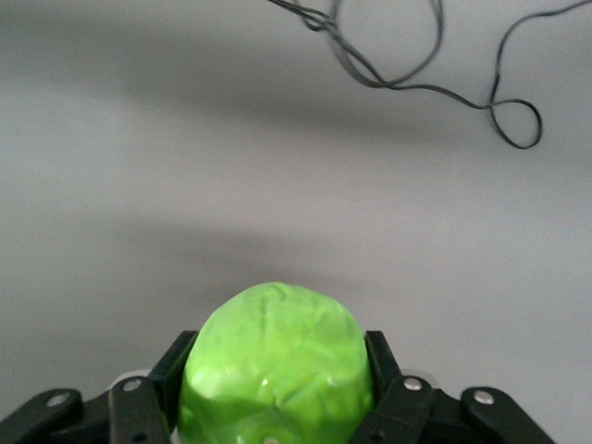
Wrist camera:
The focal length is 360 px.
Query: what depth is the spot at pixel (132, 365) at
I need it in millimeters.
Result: roughly 497 mm
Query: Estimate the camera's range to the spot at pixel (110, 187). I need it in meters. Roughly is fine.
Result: roughly 0.46 m
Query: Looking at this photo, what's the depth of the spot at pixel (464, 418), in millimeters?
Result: roughly 102 mm
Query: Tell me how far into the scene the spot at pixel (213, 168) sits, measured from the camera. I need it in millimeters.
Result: roughly 454 mm
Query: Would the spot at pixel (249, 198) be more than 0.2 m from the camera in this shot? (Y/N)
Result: Y
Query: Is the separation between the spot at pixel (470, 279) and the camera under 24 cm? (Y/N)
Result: N
